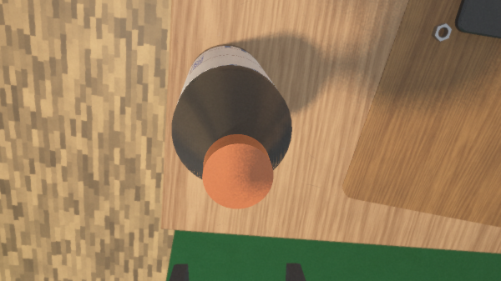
Q: Do you need to move left to be aligned with pixel (202, 8)?
A: Yes
Q: Camera frame question: should the TCP go up or down to point at pixel (301, 2)?
A: up
Q: distance left right from fingers to the nut (mm)?
A: 183 to the right
